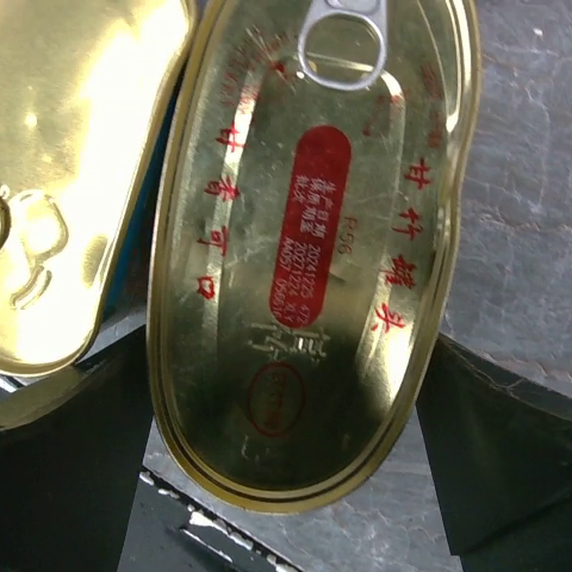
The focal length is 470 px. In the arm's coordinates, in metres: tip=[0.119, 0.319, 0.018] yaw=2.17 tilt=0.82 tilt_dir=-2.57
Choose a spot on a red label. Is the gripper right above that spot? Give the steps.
Red label: pixel (314, 250)
Where the gripper would land: (283, 339)
Gap right in the image ≈ 0.007 m
Gap up in the image ≈ 0.028 m
Image right, in the arm's axes = (cos(yaw), sin(yaw)) = (cos(2.17), sin(2.17)) = (-0.564, 0.826)
Image up, in the arm's axes = (-sin(yaw), cos(yaw)) = (-0.826, -0.564)
Move = gap right × image right + gap up × image up = 0.007 × (-0.564, 0.826) + 0.028 × (-0.826, -0.564) = (-0.027, -0.010) m
New position = tip + move = (0.119, 0.319) + (-0.027, -0.010) = (0.092, 0.309) m
Length of the move = √((-0.027)² + (-0.010)²) = 0.029 m
Lined up (within 0.02 m)? 0.029 ≥ 0.02, so no
